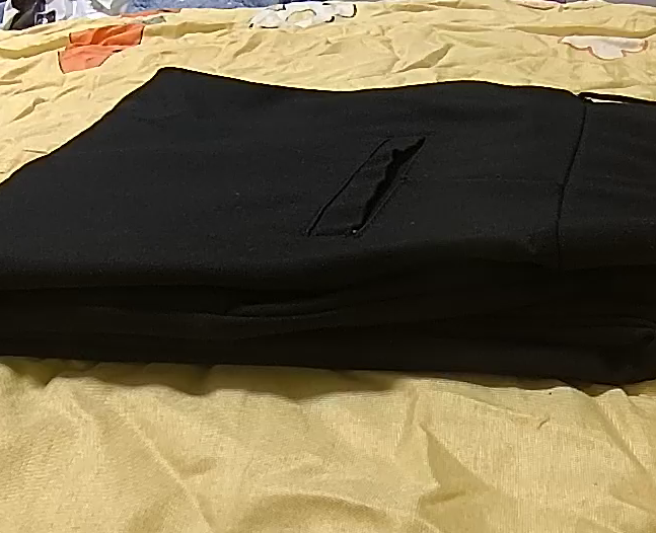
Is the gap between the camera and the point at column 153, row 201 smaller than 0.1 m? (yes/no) No
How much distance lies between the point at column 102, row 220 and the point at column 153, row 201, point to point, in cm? 1.9 cm
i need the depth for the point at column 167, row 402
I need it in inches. 7.7 in
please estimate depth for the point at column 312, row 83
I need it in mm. 471 mm
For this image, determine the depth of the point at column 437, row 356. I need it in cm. 19.2 cm
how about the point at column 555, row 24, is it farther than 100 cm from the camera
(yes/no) No
